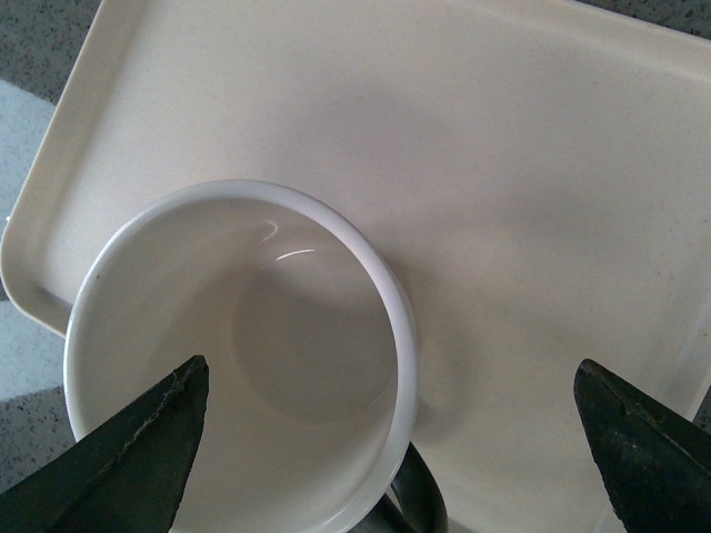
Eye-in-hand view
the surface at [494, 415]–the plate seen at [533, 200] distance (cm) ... 8.9
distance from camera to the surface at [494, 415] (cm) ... 17.6
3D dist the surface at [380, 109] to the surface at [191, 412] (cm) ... 15.3
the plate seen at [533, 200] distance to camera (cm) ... 18.1
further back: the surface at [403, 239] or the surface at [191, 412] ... surface at [403, 239]
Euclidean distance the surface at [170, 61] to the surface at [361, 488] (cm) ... 21.4
